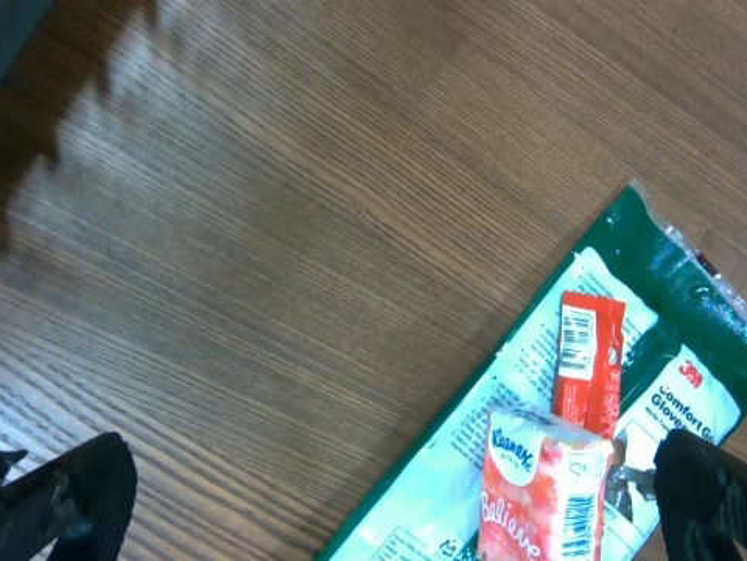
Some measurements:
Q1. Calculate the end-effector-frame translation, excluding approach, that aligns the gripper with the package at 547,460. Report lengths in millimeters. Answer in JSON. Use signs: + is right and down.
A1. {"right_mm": 56, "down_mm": 70}

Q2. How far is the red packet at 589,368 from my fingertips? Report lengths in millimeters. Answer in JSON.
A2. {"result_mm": 159}

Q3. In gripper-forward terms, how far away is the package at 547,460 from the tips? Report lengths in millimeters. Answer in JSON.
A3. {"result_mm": 69}

